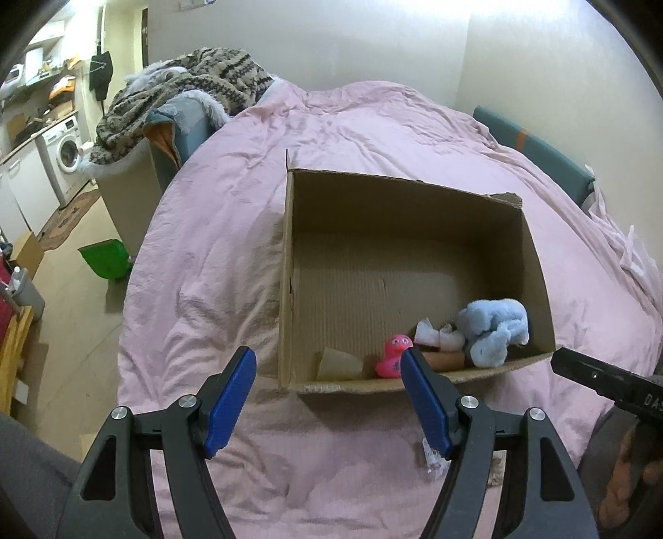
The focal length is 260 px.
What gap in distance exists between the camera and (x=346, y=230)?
1.001 feet

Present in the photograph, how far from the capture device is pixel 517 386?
9.14 inches

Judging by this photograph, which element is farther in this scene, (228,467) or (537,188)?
(537,188)

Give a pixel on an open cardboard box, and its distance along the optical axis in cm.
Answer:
(286, 265), 18.7 cm

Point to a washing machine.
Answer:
[66, 151]

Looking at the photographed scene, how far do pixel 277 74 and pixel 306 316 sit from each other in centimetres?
159.3

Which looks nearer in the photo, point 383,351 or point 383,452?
point 383,452

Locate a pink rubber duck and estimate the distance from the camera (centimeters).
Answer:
[392, 357], 22.9 centimeters

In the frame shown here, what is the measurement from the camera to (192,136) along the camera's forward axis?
16.18 inches

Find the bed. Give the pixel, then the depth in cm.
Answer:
[216, 249], 33.1 cm

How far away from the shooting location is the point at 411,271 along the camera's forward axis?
12.06 inches

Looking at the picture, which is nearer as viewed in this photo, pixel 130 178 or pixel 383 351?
pixel 383 351

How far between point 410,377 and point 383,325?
0.181 m

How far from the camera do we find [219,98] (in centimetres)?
48.5

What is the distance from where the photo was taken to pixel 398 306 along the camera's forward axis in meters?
0.287

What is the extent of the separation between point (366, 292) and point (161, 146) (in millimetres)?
441

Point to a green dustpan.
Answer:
(104, 259)

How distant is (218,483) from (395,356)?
0.209 m

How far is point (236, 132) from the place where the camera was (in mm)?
515

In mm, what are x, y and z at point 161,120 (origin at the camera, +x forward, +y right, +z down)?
(308, -292, -283)

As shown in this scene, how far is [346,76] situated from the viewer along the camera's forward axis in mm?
1226

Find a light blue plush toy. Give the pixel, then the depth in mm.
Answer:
(495, 328), 215 mm

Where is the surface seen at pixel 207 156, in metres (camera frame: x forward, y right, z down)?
(0.412, -0.234, -0.244)
